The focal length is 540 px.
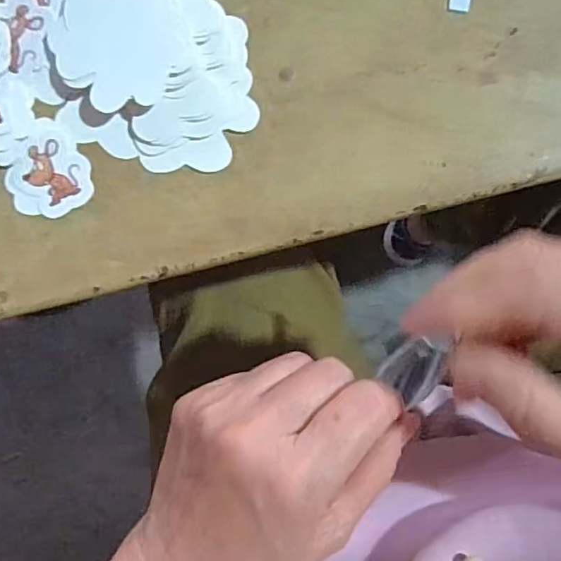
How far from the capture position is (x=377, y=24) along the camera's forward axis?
0.860ft

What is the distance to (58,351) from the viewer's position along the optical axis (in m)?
1.077

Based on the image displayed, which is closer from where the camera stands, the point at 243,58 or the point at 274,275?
the point at 243,58

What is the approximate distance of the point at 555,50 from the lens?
10.09 inches

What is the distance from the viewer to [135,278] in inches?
10.59

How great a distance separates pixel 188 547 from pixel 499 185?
0.696 feet

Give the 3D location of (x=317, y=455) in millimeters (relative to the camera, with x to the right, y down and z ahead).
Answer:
(13, 63, 196)

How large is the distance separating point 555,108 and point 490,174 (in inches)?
1.75

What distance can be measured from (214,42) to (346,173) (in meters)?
0.087

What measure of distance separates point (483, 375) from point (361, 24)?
178mm

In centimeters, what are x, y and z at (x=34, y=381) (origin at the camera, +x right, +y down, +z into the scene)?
(-47.3, 19.5, 107.1)

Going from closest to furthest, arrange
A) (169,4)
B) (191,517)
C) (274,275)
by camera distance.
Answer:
(191,517) < (169,4) < (274,275)

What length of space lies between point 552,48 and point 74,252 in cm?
25.1

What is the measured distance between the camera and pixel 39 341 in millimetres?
1060

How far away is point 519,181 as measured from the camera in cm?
26.0

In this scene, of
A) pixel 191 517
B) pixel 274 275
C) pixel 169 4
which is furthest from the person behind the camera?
pixel 274 275

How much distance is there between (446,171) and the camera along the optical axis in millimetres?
262

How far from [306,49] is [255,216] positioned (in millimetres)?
84

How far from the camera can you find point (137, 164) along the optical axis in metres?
0.269

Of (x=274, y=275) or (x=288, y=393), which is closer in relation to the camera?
(x=288, y=393)

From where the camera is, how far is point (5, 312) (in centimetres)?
27.2

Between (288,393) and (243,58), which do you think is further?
(243,58)

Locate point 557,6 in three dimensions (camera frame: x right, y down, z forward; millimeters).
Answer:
(133, -131, 256)
